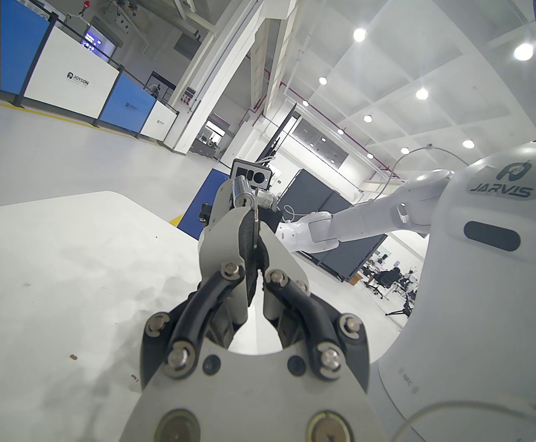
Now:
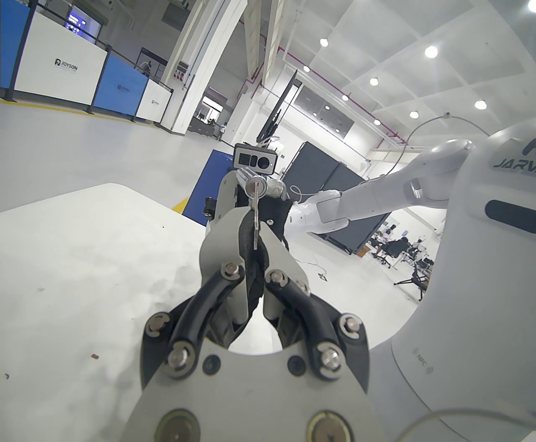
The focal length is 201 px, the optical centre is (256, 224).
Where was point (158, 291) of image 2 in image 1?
[144, 298]
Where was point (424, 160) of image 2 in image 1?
[409, 187]
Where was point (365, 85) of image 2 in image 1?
[360, 121]
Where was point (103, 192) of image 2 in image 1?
[101, 199]
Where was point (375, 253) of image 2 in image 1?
[367, 282]
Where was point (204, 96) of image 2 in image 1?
[208, 120]
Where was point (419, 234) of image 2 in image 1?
[411, 265]
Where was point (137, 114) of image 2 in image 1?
[142, 132]
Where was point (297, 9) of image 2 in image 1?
[300, 49]
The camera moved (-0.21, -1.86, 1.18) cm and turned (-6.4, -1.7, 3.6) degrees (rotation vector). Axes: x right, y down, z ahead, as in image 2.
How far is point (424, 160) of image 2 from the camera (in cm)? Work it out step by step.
Same point in image 1: (409, 187)
Lens distortion: too large to triangulate
Estimated depth ≈ 40.1 cm
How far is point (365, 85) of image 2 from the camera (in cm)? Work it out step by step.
Same point in image 1: (360, 121)
Lens distortion: too large to triangulate
Estimated depth ≈ 534.8 cm
